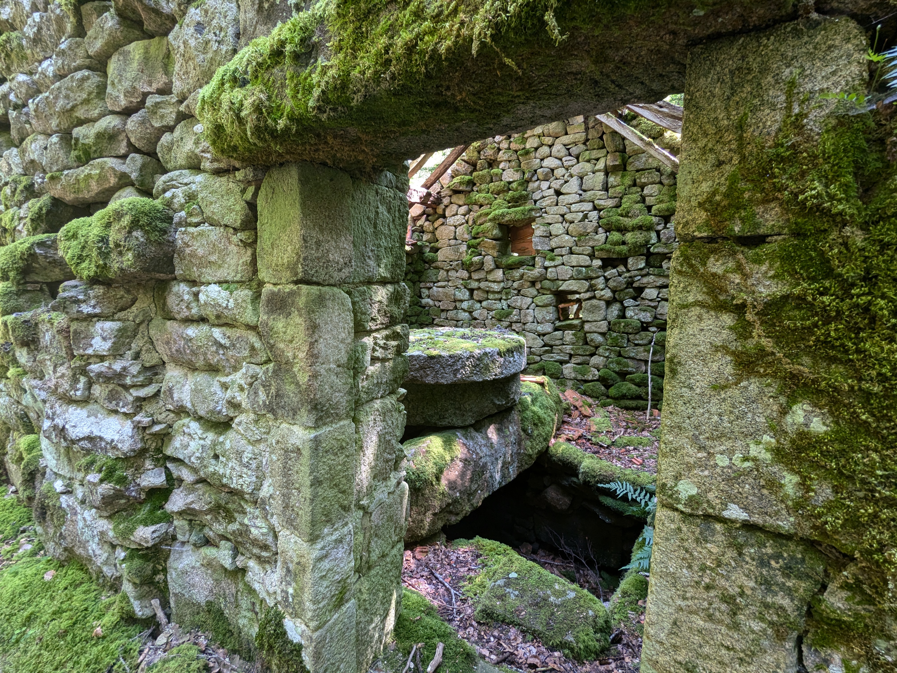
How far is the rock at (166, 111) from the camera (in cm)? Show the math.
Edges: (146, 113), (183, 113)
True size ≈ 16.3 cm
Size in pixels = 183 - 146 = 37 px
Focal length ≈ 410 px
Depth = focal length × true size / size in pixels = 410 × 16.3 / 37 = 180.6 cm
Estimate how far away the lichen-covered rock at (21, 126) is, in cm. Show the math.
Edges: (9, 110), (19, 146)
True size ≈ 22.9 cm
Size in pixels = √((19 - 9)² + (146 - 110)²) = 37 px
Depth = focal length × true size / size in pixels = 410 × 22.9 / 37 = 253.8 cm
